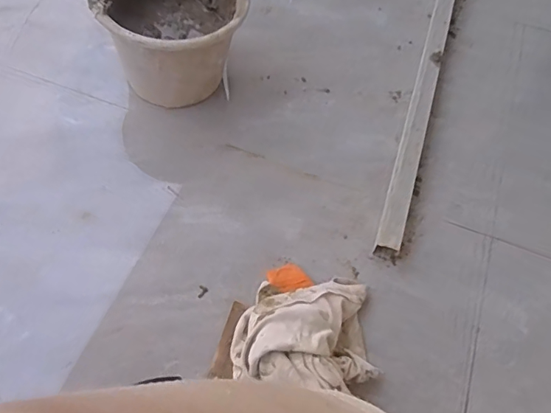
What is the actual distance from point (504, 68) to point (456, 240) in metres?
0.474

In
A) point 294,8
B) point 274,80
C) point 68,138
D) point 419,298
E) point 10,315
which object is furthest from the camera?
point 294,8

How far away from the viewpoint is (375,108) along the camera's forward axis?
98.2cm

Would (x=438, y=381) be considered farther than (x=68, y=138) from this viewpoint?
No

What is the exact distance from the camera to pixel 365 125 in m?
0.957

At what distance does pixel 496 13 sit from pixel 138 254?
3.282 feet

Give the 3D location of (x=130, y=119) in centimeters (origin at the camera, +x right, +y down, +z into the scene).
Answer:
(-28.3, -16.9, 90.4)

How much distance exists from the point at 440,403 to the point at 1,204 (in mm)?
755

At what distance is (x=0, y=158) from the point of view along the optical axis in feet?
2.723

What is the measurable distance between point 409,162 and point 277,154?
0.766 ft

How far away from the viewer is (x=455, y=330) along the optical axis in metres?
0.764

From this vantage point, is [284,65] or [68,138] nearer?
[68,138]

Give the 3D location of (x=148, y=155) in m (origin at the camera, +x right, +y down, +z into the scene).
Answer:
(-0.239, -0.096, 0.873)

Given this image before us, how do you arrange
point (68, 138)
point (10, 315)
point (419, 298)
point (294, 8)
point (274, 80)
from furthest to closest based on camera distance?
point (294, 8)
point (274, 80)
point (68, 138)
point (419, 298)
point (10, 315)

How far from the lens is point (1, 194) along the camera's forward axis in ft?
2.596

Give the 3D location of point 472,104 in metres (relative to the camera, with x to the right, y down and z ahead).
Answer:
(0.396, -0.210, 1.026)

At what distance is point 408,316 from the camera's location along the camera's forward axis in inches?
30.52

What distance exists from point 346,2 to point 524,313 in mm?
785

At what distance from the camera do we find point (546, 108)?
1.036 metres

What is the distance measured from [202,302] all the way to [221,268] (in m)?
0.063

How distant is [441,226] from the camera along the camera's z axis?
2.788 feet

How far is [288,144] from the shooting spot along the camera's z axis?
3.009 ft

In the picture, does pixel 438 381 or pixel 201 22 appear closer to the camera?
pixel 438 381
